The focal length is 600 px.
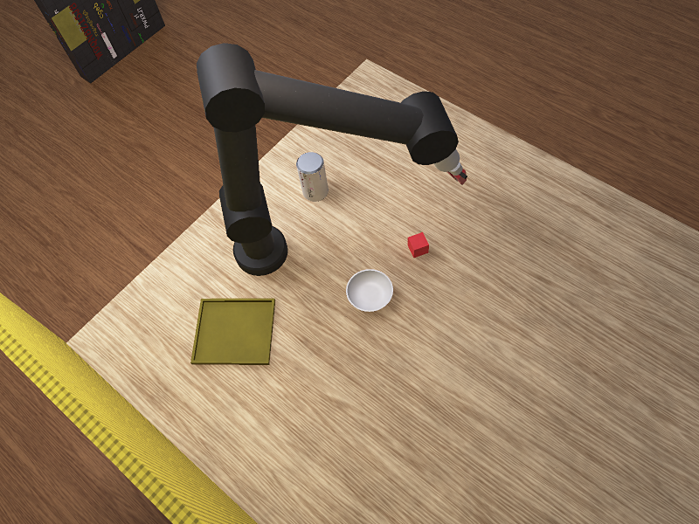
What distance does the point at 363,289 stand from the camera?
54.29 inches

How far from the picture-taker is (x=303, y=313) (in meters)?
1.364

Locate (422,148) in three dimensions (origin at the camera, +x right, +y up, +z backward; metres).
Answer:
(0.140, 0.217, -1.146)

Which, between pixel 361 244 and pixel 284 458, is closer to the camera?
pixel 284 458

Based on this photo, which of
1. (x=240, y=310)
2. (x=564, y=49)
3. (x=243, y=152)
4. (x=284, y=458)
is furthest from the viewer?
(x=564, y=49)

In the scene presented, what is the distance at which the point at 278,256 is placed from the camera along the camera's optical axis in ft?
4.597

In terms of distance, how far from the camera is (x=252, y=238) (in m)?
1.292

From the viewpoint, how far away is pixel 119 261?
2.214 metres

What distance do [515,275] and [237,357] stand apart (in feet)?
2.156

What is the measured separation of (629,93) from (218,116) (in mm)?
2051

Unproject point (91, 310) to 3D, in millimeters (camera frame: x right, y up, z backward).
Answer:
(-915, -172, -2123)

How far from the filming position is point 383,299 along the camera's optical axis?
136.0 cm

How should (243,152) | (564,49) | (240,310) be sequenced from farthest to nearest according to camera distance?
1. (564,49)
2. (240,310)
3. (243,152)

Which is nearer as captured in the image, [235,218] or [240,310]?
[235,218]

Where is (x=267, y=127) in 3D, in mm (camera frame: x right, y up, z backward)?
(-338, 556, -2481)

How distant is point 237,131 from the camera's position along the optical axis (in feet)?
3.304

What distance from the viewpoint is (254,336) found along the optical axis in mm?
1341

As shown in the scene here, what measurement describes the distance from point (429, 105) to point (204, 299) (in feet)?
2.195

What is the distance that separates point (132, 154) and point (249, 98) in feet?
5.537

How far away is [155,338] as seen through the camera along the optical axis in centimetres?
135.9

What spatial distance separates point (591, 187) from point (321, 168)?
0.665 meters

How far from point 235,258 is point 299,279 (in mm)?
158

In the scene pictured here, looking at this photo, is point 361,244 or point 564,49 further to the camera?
point 564,49
